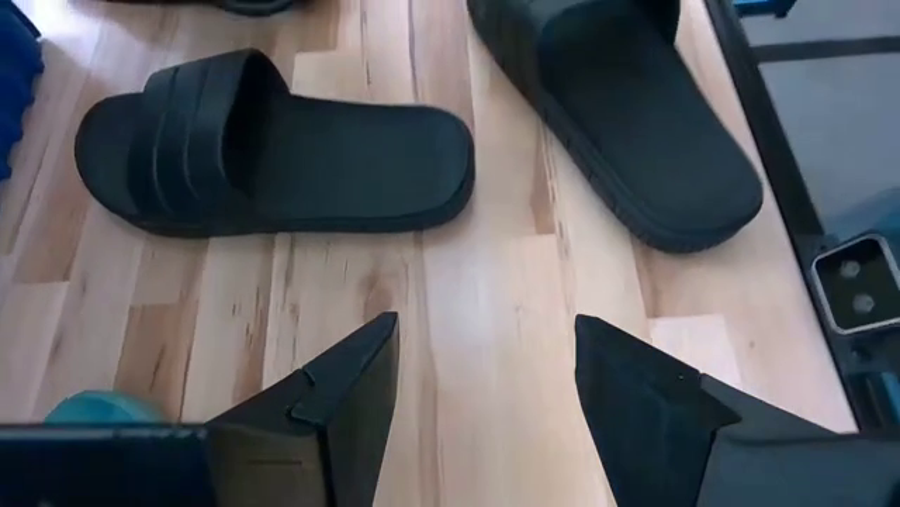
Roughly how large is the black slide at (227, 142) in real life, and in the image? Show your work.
True span ≈ 25.2 cm
Edges: (75, 147), (469, 136)
Span in the image = sqrt((469 - 75)^2 + (147 - 136)^2) = 394 px
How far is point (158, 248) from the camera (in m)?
0.290
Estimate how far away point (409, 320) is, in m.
0.267
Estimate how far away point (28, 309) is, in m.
0.277
